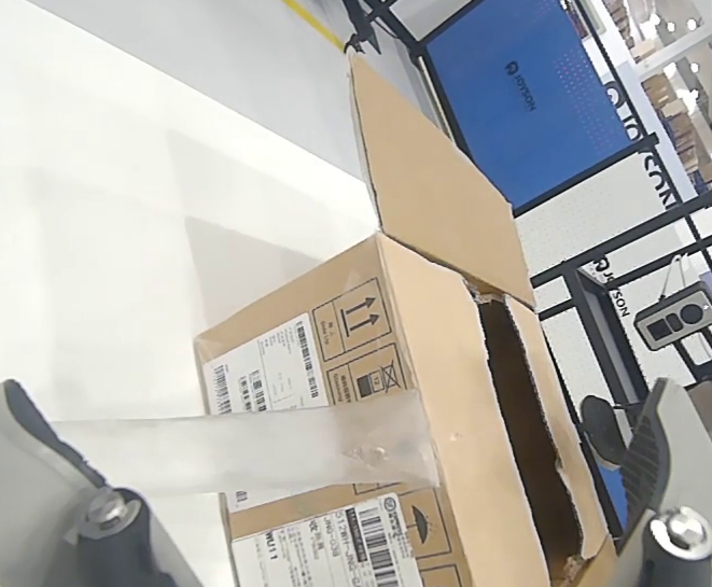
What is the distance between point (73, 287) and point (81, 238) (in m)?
0.04

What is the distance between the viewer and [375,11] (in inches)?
134.47

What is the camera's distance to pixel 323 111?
230.9 centimetres

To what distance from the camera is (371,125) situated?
320 mm

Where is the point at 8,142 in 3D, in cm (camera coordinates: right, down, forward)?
(-20.3, -8.8, 32.4)

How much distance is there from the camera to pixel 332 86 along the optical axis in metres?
2.49

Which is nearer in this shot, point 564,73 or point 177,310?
point 177,310

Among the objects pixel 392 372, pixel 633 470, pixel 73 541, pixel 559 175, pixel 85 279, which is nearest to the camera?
pixel 73 541

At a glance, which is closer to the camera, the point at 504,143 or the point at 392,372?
the point at 392,372

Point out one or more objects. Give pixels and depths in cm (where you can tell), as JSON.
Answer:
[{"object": "box", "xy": [442, 376], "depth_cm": 28.1}, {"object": "clear tape strip", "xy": [229, 455]}]

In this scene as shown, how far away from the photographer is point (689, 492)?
0.281 ft

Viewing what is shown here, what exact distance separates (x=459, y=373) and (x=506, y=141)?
11.373ft

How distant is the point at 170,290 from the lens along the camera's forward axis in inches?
14.44

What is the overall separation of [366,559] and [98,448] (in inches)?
5.89

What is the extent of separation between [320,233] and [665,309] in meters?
0.35

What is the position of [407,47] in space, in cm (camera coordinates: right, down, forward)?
(37.8, -176.3, 391.6)

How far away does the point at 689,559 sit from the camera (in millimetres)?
66

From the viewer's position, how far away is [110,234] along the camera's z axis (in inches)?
13.81
